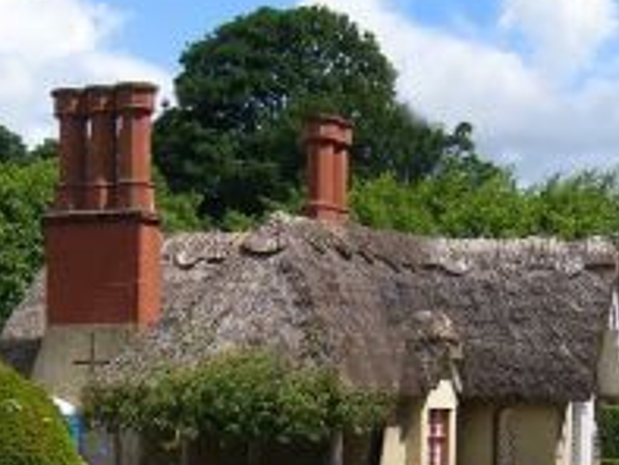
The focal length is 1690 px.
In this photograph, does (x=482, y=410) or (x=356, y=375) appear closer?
(x=356, y=375)

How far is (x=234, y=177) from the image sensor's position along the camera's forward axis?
6339 centimetres

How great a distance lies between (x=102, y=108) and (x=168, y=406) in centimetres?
739

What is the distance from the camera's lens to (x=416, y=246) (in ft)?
126

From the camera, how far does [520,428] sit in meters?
36.2

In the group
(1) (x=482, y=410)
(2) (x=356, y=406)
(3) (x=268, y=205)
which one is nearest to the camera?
(2) (x=356, y=406)

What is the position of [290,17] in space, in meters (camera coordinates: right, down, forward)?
(-0.74, -8.48, 67.10)

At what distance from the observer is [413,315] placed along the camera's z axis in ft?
114

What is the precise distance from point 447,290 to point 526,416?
323cm

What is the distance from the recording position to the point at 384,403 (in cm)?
3036

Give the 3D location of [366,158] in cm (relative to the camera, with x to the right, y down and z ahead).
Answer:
(227, -296, 6803)

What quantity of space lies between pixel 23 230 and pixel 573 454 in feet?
64.3

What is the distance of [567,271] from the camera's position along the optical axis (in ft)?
121

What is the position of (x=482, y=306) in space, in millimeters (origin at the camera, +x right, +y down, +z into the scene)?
(3740, 1599, 36500)

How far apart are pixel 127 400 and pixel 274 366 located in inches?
107

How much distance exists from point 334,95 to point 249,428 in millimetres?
39187

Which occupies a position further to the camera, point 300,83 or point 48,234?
point 300,83

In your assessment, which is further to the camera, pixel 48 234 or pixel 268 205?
pixel 268 205

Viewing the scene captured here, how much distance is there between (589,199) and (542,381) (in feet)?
76.0

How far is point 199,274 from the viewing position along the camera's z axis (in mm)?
34277

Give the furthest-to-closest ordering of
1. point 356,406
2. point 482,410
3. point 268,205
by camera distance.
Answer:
point 268,205 → point 482,410 → point 356,406

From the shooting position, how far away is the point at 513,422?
119ft

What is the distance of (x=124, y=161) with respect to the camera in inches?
1333
